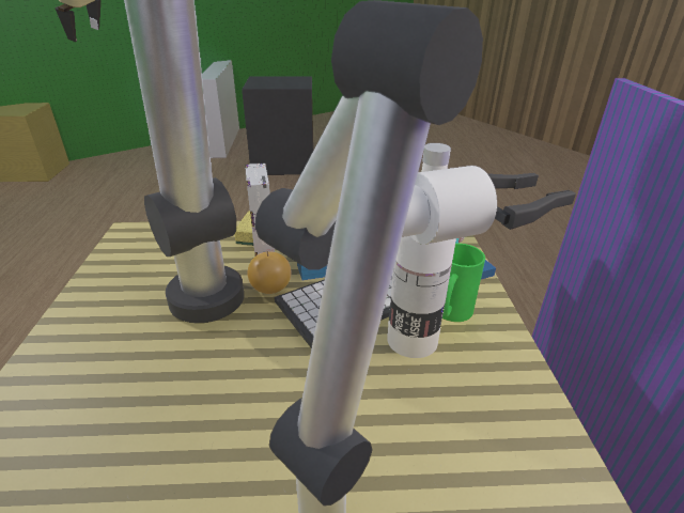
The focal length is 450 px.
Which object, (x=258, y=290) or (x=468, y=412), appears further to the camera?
(x=258, y=290)

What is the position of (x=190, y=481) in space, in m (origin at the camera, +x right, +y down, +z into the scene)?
(-0.166, 0.247, 0.498)

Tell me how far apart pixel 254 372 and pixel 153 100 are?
0.371 metres

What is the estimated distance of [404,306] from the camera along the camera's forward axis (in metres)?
0.612

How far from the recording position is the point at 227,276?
0.760 metres

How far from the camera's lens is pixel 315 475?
11.97 inches

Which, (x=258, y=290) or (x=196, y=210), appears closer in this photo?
(x=196, y=210)

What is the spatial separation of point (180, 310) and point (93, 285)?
20.7 centimetres

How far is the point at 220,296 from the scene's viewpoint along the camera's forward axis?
0.714 metres

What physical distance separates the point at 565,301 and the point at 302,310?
27.08 inches

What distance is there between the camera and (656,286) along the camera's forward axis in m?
0.779

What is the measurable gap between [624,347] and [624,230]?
224mm

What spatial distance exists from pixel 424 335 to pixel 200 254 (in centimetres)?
34.7

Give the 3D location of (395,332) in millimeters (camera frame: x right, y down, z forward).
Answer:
(77, 109, 648)

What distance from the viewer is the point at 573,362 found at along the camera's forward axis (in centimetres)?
104.2

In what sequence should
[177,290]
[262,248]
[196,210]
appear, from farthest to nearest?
[262,248] → [177,290] → [196,210]

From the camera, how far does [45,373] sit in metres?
0.624

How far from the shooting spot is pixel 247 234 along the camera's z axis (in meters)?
0.894

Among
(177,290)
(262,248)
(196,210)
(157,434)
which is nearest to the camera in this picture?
(157,434)

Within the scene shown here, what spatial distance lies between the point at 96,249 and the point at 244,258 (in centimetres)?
29.5

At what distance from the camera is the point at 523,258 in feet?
7.747

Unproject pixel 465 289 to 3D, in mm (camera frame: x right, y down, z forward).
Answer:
(187, 49, 686)

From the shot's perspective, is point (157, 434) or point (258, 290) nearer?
point (157, 434)
